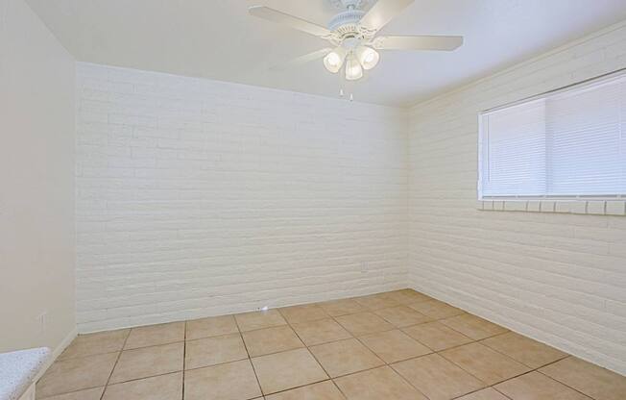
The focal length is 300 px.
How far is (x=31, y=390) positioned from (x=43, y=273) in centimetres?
156

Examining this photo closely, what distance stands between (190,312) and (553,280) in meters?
3.16

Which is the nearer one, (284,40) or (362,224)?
(284,40)

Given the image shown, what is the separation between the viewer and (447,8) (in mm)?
1813

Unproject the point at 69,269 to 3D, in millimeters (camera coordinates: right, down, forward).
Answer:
(-1972, 564, 2395)

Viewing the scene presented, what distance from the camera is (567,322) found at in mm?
2258

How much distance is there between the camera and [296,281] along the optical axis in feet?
10.7

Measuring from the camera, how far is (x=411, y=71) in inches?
107

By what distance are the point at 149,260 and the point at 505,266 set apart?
10.7ft

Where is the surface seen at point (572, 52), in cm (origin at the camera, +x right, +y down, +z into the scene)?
(195, -111, 222)

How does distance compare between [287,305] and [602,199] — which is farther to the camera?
[287,305]

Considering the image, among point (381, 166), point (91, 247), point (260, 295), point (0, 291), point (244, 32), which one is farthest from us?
point (381, 166)

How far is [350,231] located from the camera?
3.53 meters

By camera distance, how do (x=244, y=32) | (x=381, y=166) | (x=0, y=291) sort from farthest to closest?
(x=381, y=166) > (x=244, y=32) > (x=0, y=291)

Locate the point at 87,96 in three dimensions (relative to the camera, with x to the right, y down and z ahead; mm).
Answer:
(-1931, -885, 2535)

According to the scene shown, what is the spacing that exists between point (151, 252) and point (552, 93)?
3.69 m

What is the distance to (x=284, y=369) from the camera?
205cm

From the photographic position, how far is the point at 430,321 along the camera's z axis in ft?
9.33

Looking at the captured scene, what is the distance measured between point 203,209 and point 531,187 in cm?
300

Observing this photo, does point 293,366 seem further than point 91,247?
No

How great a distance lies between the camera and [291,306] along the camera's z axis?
323 cm

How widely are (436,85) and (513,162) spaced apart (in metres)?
1.07

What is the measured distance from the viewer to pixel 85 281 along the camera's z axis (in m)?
2.54
